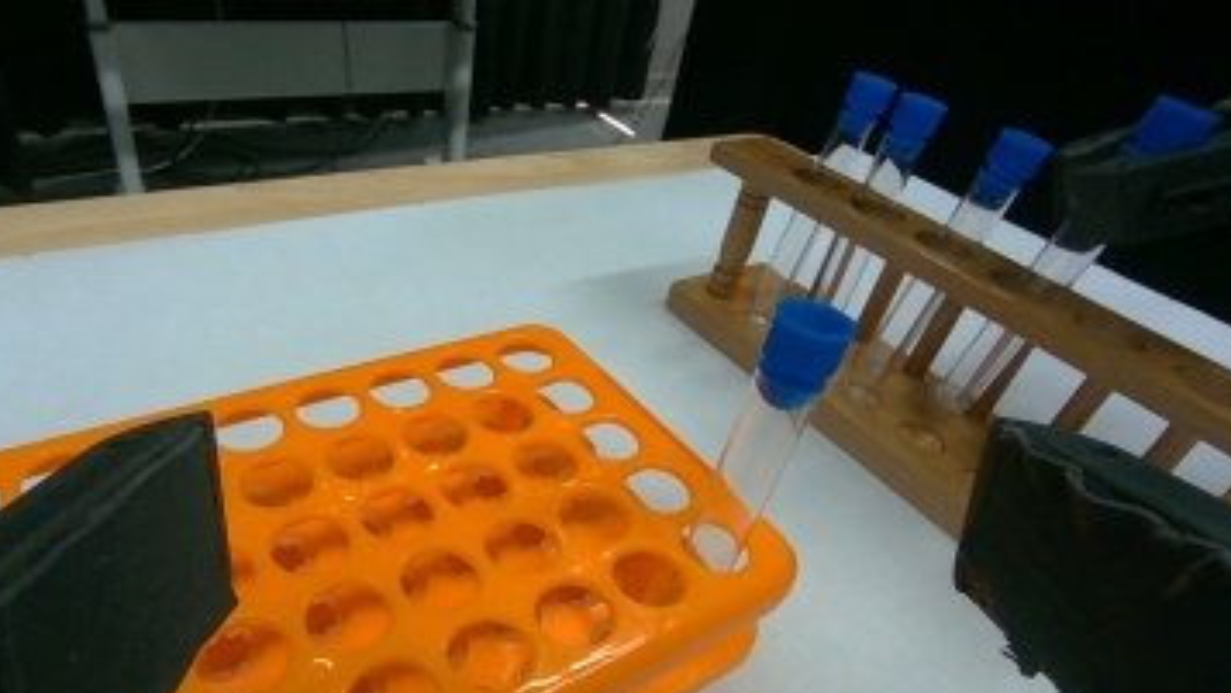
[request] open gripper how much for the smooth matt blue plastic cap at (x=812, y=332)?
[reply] 0.6 inches
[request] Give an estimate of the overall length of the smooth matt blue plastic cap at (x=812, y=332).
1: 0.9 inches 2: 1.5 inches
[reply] 1
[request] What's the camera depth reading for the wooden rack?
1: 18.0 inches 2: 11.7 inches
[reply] 2
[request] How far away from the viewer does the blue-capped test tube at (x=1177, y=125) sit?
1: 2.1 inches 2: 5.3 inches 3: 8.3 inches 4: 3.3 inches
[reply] 3
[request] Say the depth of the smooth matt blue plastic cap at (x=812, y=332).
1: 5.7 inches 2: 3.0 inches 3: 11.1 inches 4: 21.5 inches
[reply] 1
